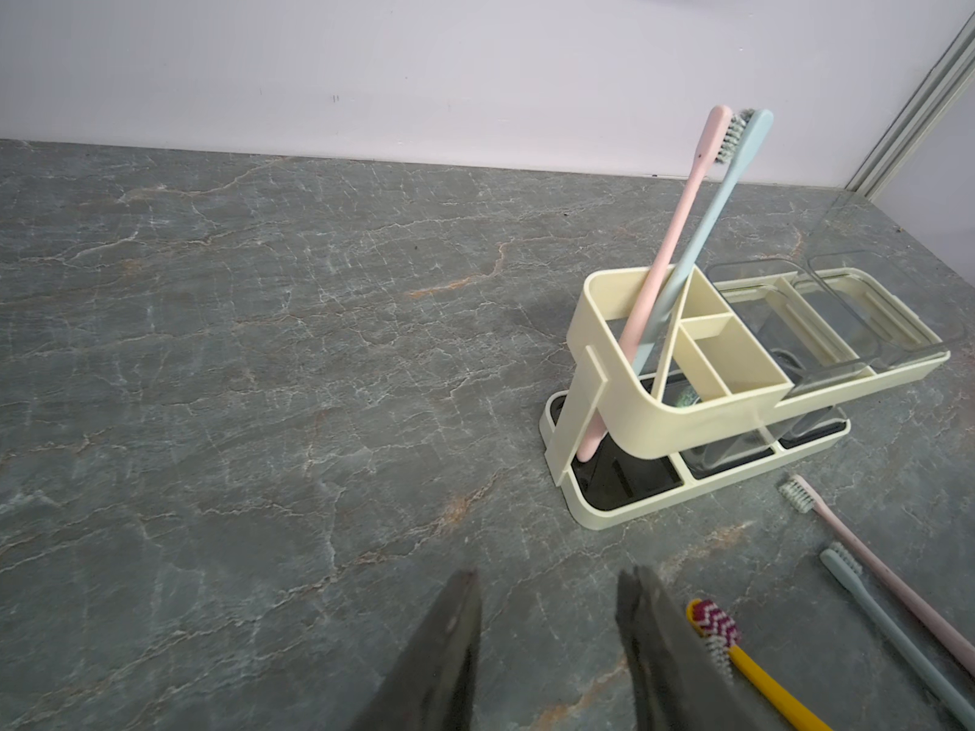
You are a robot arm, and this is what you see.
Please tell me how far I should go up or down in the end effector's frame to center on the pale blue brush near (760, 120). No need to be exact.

4 inches up

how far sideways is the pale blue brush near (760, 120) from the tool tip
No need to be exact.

4 inches to the right

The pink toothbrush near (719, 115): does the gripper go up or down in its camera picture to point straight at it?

up

